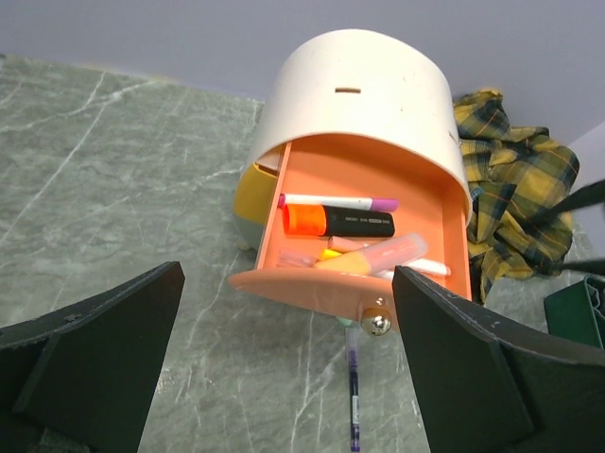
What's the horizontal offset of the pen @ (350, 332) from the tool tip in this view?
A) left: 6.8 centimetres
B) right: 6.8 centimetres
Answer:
B
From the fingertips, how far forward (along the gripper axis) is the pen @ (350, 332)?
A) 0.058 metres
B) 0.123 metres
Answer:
B
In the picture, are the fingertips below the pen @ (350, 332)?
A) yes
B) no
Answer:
B
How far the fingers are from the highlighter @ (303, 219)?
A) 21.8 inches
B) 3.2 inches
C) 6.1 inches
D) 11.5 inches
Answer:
C
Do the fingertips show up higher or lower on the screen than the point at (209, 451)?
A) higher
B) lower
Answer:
A
